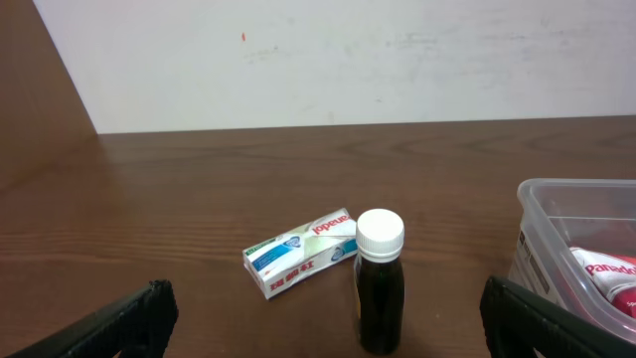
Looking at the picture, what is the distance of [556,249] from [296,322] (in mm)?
195

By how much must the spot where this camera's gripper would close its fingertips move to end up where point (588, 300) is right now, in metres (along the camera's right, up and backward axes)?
(0.134, -0.026, -0.063)

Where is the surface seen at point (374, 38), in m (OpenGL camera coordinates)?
(0.089, 0.234, -0.533)

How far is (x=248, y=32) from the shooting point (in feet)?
1.802

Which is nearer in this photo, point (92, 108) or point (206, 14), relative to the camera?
point (206, 14)

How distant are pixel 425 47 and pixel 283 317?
471 millimetres

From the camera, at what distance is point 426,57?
1.773 feet

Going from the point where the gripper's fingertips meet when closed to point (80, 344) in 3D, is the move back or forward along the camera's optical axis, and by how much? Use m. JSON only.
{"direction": "back", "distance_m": 0.035}

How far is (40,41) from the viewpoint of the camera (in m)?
0.574

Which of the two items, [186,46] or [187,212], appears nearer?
[187,212]

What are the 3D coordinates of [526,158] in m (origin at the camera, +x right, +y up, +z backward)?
(0.299, 0.031, -0.466)

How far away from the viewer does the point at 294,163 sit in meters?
0.506

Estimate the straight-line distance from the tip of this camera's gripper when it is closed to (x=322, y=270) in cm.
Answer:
22.6

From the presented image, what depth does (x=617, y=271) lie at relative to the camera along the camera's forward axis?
232mm

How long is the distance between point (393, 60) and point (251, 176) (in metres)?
0.308

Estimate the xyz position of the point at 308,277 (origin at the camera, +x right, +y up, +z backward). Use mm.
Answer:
(-12, -94, -309)

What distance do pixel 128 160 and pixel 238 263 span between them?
36.4cm

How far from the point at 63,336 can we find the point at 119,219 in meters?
0.415

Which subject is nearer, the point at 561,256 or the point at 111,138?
the point at 561,256

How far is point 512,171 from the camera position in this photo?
440 mm

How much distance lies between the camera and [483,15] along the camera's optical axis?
50.0 cm

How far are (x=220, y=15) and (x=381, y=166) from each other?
370 millimetres

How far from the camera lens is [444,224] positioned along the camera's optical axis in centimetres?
36.0

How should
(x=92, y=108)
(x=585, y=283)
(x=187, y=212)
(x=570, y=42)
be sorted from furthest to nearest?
(x=92, y=108) → (x=570, y=42) → (x=187, y=212) → (x=585, y=283)

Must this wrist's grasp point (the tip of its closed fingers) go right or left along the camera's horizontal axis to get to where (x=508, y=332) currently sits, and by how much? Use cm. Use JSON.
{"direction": "right", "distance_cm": 4.9}

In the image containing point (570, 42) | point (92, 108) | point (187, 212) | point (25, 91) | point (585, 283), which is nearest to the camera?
point (585, 283)

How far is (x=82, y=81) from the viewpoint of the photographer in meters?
0.630
